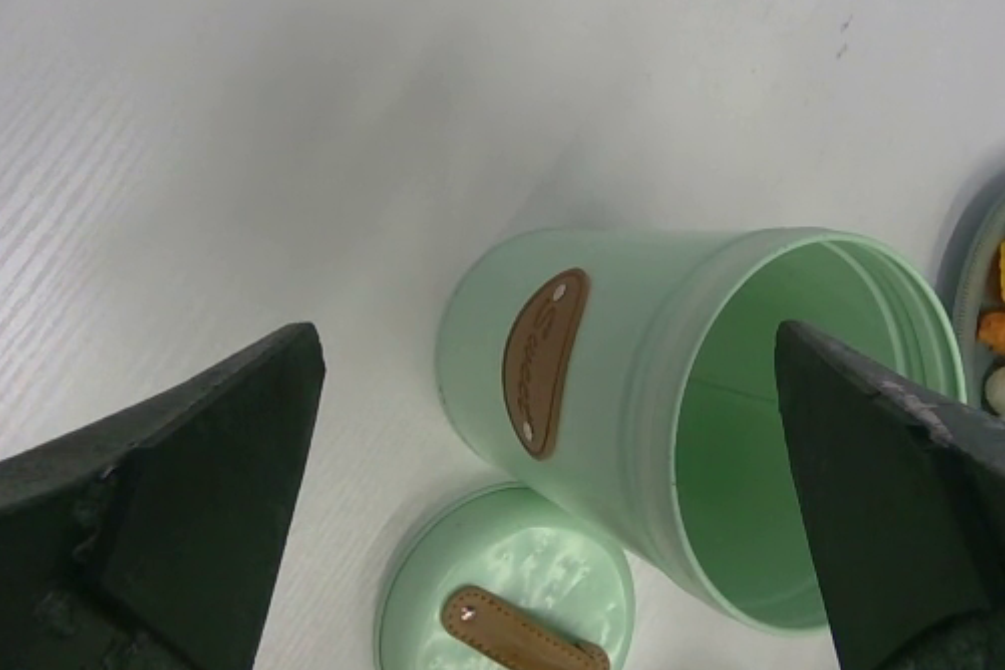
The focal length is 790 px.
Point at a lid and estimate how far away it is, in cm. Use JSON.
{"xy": [506, 614], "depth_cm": 29.2}
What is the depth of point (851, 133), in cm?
41.4
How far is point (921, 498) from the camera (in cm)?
8.8
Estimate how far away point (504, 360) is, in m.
0.246
